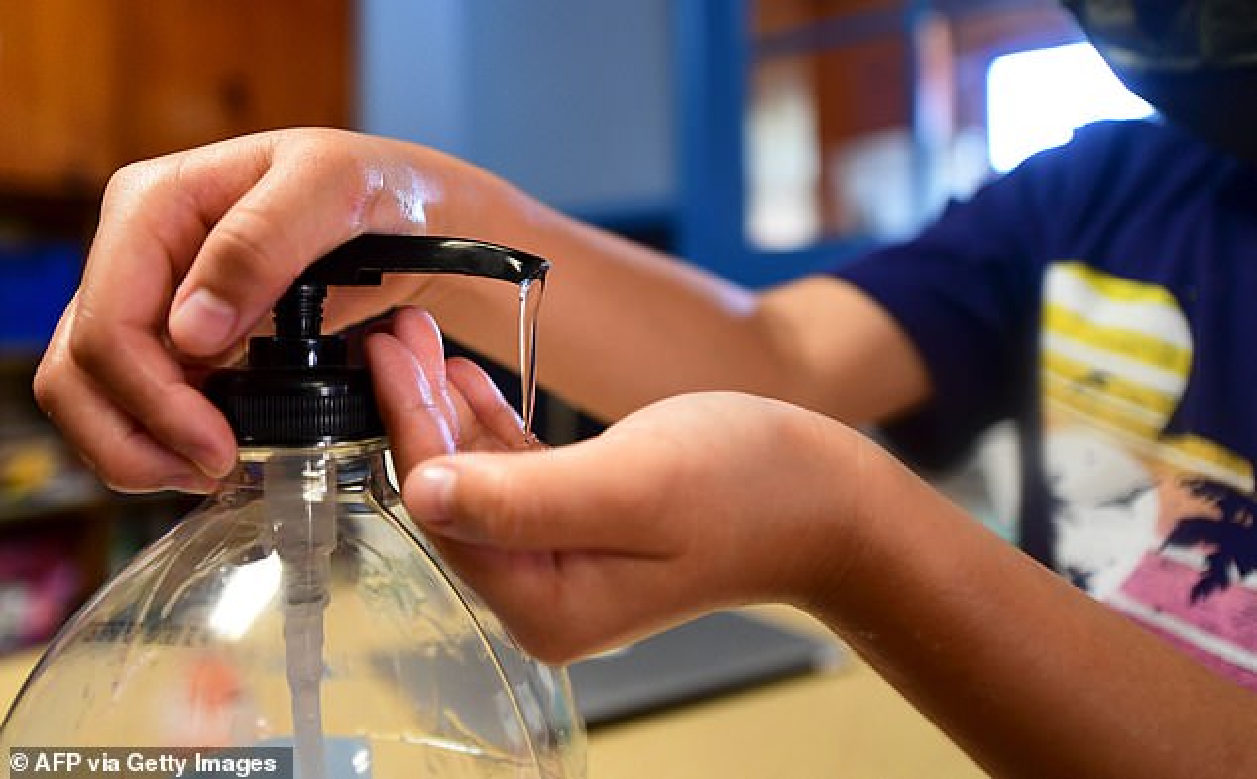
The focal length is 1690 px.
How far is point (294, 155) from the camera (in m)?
0.37
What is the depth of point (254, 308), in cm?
34.7
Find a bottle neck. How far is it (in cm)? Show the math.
Location: (314, 466)
Edge pixels: (225, 478), (385, 466)
Span in pixels = √((385 - 225)² + (478 - 466)²) = 160 px
Real span ≈ 3.4 cm
Distance from the camera = focal length · real span / span in pixels = 1690 · 3.4 / 160 = 35.9 cm
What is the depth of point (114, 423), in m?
0.37
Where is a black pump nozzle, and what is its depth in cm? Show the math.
Location: (316, 361)
Edge pixels: (232, 425), (482, 242)
Span in pixels = √((482 - 232)² + (425 - 242)²) = 310 px
Real span ≈ 6.2 cm
Distance from the camera = focal length · real span / span in pixels = 1690 · 6.2 / 310 = 33.8 cm
